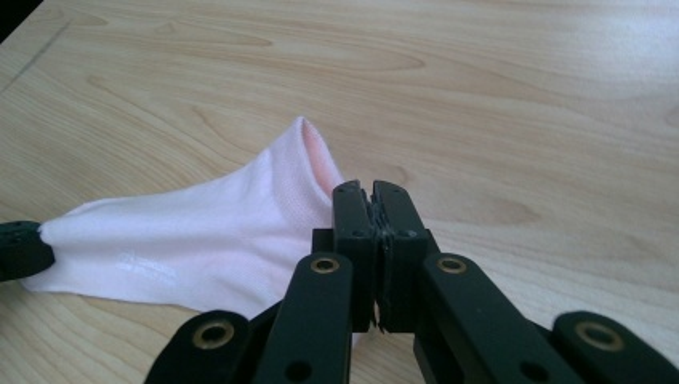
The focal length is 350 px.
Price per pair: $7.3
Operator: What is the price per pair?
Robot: $7.3
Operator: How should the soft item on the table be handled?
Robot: Grip gently, without pulling hard.
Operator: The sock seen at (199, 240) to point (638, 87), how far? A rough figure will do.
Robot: Estimated: 189 millimetres.
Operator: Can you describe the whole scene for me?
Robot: A pale pink piece of fabric, which looks like a sock, lies on a light wood-grain table. Black gripper jaws with brass-coloured pivots reach in from the bottom, and another black part is at the left edge.
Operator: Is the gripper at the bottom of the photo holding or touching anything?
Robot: Its jaws look closed next to the open end of the pink fabric, but it's not clear whether they are gripping it.
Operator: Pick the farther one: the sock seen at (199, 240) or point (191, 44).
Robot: It's point (191, 44).
